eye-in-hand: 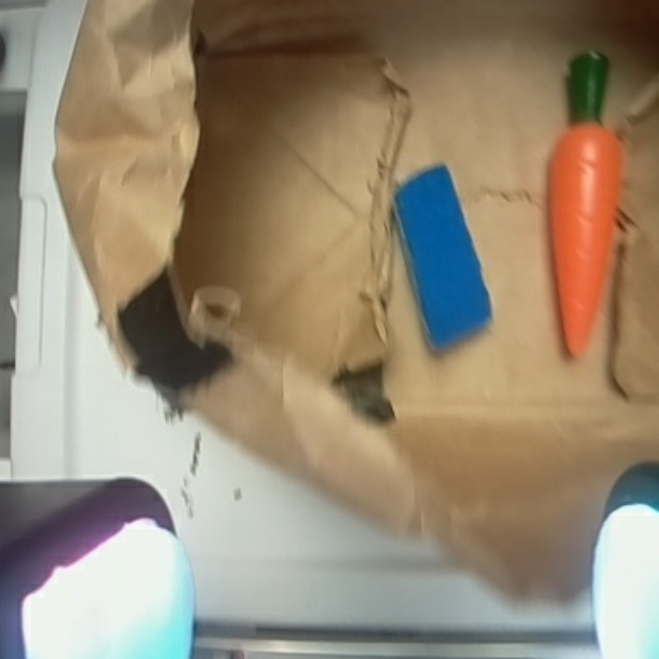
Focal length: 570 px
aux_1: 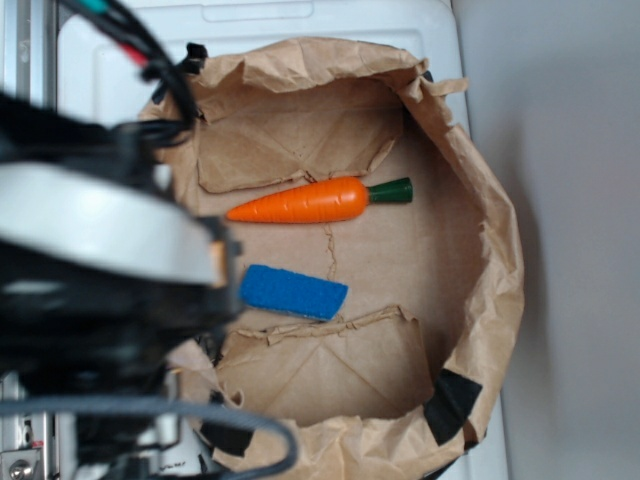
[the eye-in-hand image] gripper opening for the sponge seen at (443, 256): 3 cm.
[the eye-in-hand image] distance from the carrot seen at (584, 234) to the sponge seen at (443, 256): 6 cm.
